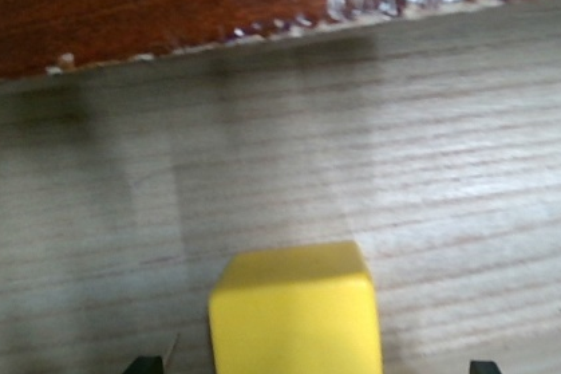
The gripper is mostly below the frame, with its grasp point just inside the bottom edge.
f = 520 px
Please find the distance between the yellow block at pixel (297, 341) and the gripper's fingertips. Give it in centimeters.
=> 2.1
